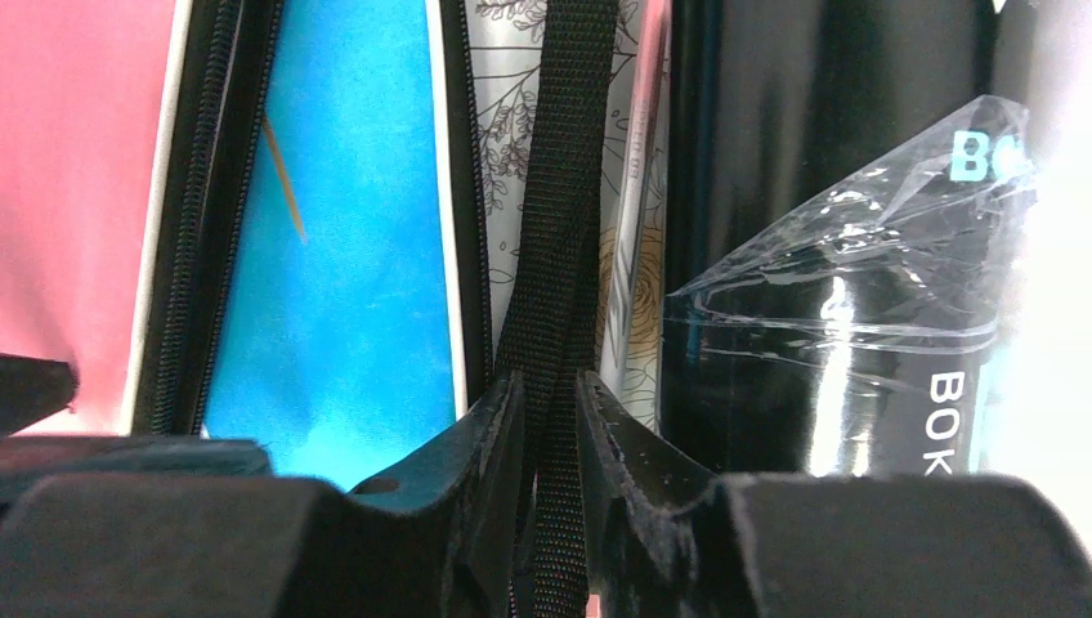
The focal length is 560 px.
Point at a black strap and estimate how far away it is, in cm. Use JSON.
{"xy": [547, 335], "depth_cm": 14.1}
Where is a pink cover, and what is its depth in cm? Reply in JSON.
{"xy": [81, 45], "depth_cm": 14.0}
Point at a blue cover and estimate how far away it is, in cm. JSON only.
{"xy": [331, 380], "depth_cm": 14.1}
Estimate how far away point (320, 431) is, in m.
0.143
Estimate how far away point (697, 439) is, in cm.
11.4
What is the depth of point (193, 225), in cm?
13.5
